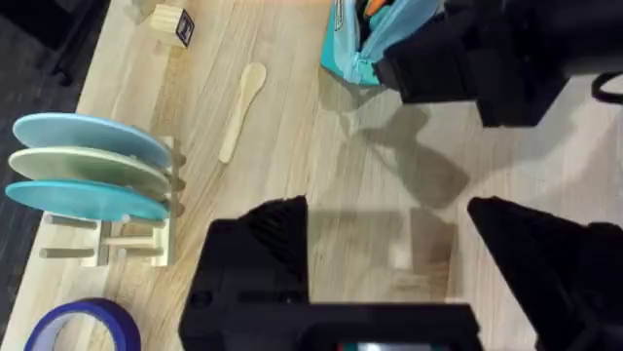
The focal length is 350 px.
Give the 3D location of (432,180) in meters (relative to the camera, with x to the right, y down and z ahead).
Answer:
(0.119, 0.002, 0.339)

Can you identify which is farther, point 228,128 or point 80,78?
point 80,78

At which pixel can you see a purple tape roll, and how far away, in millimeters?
(72, 327), 341 millimeters

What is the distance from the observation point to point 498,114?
0.178 m

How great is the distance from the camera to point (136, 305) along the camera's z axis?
340 mm

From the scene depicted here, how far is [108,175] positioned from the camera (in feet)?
0.895

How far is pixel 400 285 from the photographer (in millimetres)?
324

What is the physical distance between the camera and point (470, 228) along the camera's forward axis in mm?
329

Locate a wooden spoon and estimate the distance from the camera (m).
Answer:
(243, 102), 0.365 m

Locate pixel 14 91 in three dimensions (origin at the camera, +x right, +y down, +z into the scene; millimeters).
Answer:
(-1143, -341, 1374)

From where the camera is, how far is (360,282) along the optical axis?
328 mm

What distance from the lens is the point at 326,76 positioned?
36.8cm

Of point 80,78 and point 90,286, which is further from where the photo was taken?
point 80,78

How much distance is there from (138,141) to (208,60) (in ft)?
0.468

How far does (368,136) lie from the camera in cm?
35.2

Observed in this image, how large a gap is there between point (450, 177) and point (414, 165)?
0.035 m

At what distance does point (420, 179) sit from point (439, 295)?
10.7 cm

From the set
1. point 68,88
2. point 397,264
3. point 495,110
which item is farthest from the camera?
point 68,88

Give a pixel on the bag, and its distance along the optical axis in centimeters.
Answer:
(355, 44), 30.5 centimeters

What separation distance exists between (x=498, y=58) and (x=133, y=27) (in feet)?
1.266
